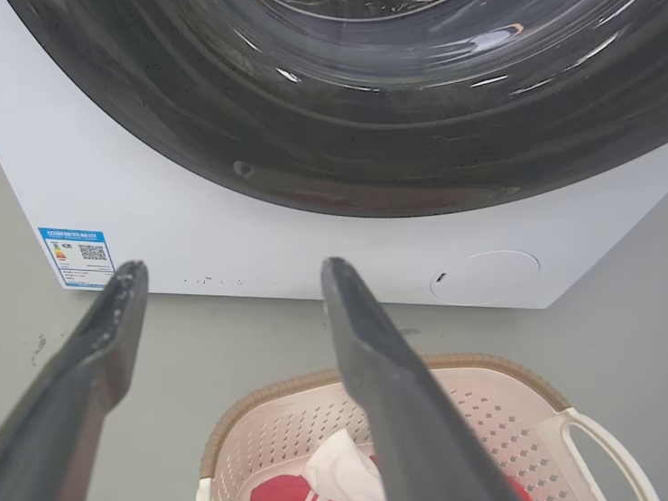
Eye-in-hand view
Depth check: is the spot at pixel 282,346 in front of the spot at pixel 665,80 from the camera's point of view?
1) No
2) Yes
1
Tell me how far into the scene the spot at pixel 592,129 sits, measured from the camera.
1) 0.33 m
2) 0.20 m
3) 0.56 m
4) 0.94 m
1
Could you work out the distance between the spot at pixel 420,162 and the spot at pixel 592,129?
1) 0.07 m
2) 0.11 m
2
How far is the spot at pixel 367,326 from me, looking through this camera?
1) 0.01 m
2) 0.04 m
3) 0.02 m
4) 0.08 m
4
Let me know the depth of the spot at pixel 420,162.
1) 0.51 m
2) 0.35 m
2
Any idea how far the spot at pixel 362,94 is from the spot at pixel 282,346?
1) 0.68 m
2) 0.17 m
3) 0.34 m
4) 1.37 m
3
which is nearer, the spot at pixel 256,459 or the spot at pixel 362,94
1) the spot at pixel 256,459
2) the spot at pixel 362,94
2
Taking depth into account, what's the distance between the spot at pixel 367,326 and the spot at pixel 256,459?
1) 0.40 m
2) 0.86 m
1
